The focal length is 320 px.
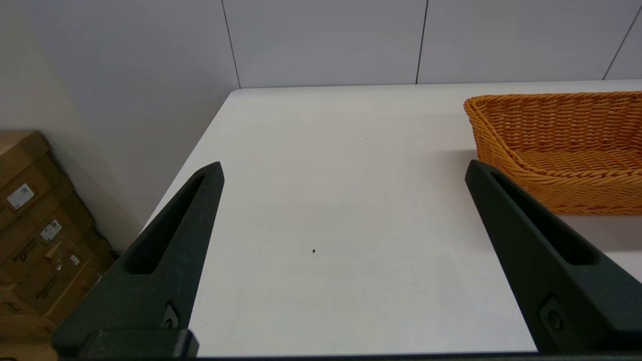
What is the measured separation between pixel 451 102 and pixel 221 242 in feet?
1.687

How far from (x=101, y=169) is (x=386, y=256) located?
1035 mm

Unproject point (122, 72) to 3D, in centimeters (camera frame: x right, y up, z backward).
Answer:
(-47.9, 26.3, -75.3)

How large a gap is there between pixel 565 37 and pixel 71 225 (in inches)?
59.23

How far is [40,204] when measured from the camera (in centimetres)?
98.1

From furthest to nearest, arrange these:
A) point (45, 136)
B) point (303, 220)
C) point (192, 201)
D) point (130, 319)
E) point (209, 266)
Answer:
point (45, 136)
point (303, 220)
point (209, 266)
point (192, 201)
point (130, 319)

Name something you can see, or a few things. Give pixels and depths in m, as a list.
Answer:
- orange basket (562, 146): 0.478 m

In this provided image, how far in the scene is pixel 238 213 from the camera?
421 mm

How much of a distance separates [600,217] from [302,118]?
47.1cm

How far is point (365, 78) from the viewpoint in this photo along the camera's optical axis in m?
0.728

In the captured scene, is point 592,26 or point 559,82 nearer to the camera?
point 592,26

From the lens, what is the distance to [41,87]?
845 mm

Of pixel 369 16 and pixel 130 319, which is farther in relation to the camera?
pixel 369 16

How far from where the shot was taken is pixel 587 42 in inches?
26.14

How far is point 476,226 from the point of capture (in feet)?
1.275

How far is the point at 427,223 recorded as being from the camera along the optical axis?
0.396m

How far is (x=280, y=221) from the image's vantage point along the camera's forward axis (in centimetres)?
40.7

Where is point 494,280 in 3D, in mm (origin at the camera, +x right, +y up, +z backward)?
(174, -98, -331)
